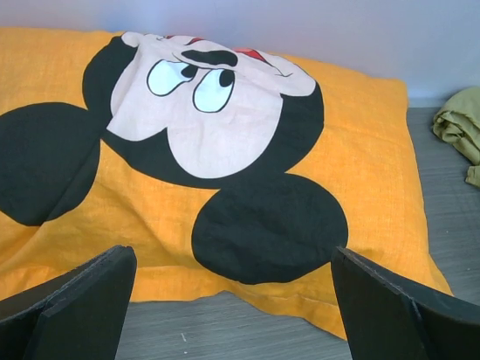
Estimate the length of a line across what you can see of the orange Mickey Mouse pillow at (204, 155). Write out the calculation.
True span ≈ 32.2 cm
Opposite edges: (196, 298), (212, 42)
Span in pixels = √((212 − 196)² + (298 − 42)²) = 256 px
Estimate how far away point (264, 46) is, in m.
0.534
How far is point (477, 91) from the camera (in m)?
0.691
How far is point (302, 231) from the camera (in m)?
0.363
